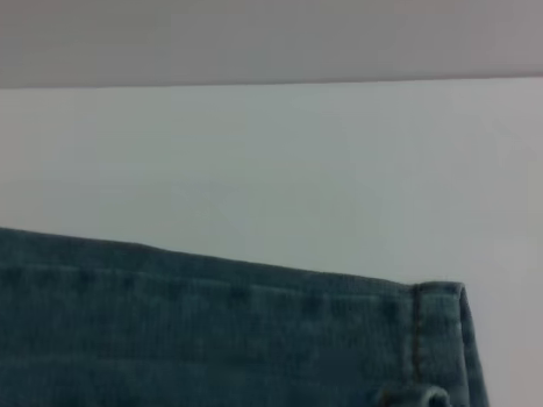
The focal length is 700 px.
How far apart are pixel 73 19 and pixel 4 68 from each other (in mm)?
55

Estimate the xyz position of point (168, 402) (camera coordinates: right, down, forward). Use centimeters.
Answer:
(-3.5, 6.8, 23.8)

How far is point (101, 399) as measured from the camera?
0.239m

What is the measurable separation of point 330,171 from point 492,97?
0.098m

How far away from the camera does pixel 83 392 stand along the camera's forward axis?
241mm

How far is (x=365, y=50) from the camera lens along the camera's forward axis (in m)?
0.359

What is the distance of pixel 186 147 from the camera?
1.128 ft

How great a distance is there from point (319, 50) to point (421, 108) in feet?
0.194

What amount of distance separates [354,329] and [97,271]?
10.6 cm

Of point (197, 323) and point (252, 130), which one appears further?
point (252, 130)

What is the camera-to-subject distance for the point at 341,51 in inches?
14.19

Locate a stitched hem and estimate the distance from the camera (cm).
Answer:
[436, 335], 24.6 cm

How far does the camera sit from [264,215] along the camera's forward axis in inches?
12.03

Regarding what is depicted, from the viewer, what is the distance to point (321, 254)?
288 millimetres

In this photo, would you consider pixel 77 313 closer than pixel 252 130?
Yes

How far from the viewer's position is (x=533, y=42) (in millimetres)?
352

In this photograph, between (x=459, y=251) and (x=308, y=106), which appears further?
(x=308, y=106)

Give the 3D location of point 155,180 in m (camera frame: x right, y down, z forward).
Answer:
(-0.054, -0.011, 0.327)
